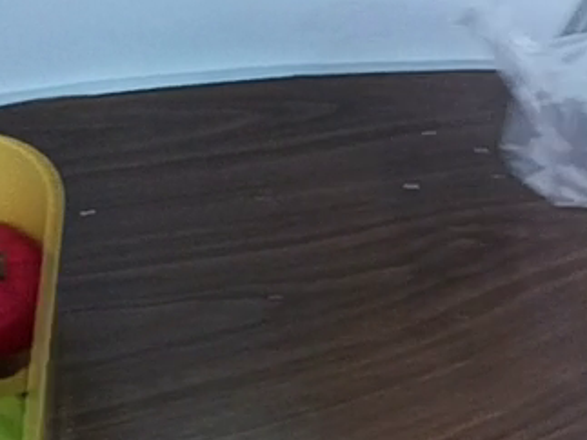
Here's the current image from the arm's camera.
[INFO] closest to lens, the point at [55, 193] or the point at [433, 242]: The point at [55, 193]
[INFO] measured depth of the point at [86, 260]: 41.8 cm
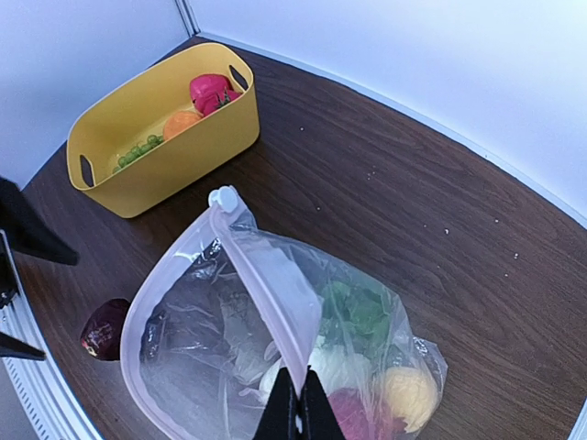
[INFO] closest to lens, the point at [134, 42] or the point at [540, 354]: The point at [540, 354]
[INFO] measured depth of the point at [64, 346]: 36.7 cm
